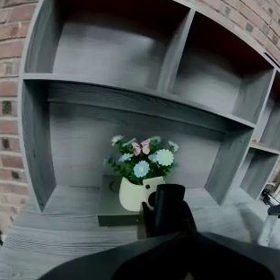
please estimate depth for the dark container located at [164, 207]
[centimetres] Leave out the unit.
20.1
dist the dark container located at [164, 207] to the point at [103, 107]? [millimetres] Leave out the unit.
331
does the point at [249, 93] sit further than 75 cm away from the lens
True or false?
false
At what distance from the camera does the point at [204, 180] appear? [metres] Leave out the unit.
0.544
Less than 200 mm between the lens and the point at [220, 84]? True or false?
false
